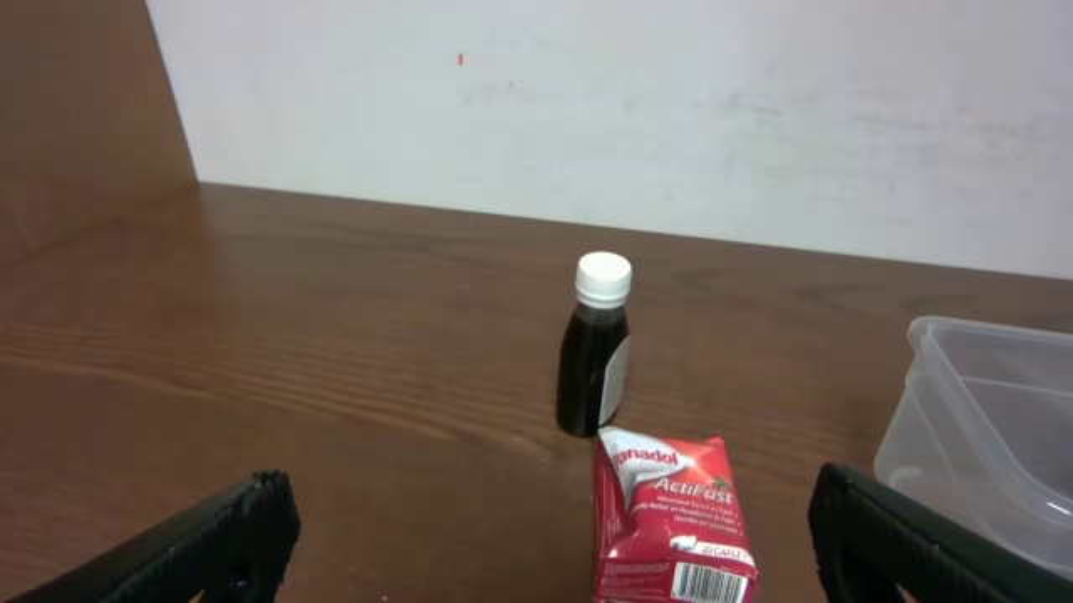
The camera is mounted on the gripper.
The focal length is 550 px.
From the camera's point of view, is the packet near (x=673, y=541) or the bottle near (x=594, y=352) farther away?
Of the bottle near (x=594, y=352) and the packet near (x=673, y=541), the one sitting further away is the bottle.
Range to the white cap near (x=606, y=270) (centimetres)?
The camera is separated from the white cap near (x=606, y=270) by 29.5 centimetres.
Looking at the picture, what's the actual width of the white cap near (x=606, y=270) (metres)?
The white cap near (x=606, y=270) is roughly 0.028 metres across.
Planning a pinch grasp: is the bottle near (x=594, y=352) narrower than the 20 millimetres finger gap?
No
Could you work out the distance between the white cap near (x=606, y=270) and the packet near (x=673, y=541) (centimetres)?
Going straight from the white cap near (x=606, y=270) to the packet near (x=673, y=541) covers 13.7 centimetres.
